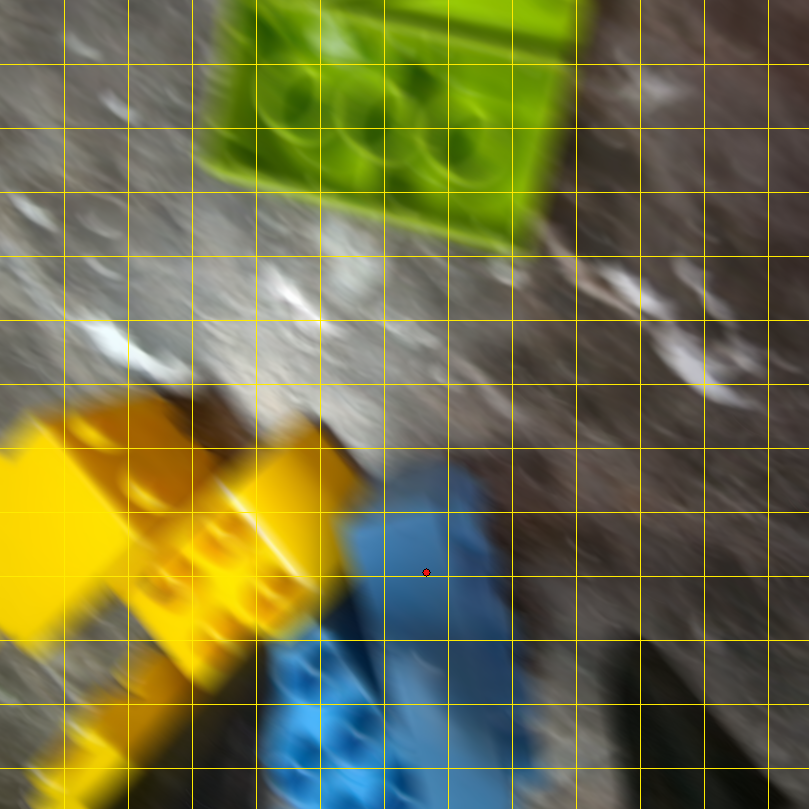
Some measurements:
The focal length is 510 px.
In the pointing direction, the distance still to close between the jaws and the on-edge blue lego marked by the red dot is 0.7 centimeters.
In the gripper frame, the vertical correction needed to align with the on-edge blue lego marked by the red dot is 1.4 centimeters up.
